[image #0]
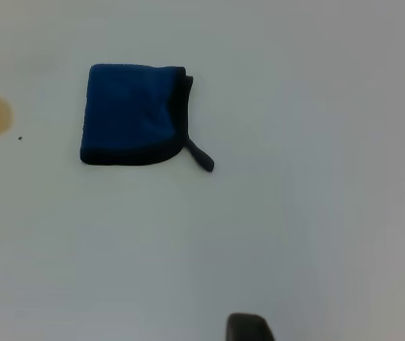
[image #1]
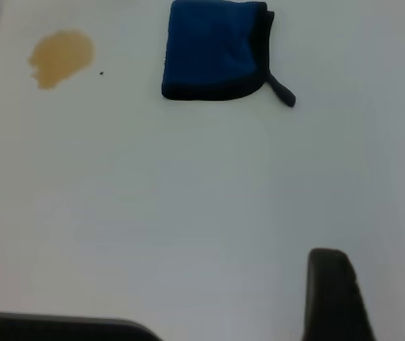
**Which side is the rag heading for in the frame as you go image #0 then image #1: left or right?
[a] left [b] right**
b

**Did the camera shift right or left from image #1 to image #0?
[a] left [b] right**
b

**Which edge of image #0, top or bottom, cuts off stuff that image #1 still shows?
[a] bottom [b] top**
a

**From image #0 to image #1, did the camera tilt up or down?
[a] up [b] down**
b

